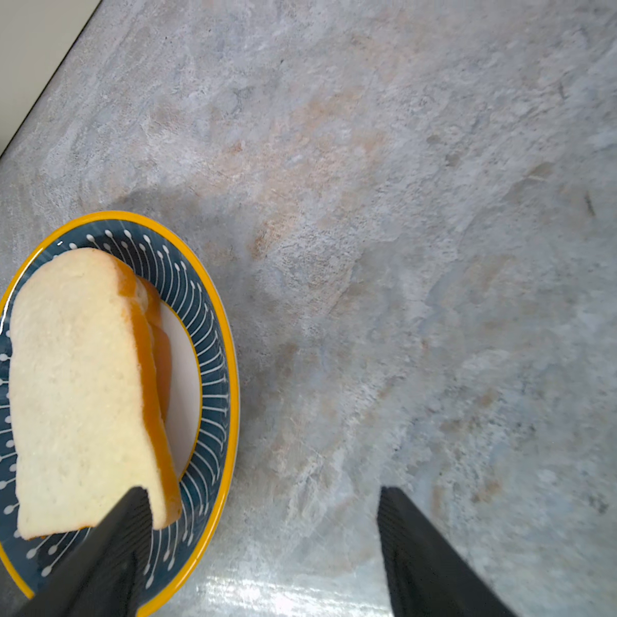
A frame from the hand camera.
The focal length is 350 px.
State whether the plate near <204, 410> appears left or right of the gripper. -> left
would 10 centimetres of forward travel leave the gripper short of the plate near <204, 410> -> no
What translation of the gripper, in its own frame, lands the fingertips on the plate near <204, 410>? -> left 3.6 centimetres, then down 3.8 centimetres, then forward 7.8 centimetres
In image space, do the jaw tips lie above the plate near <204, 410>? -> no
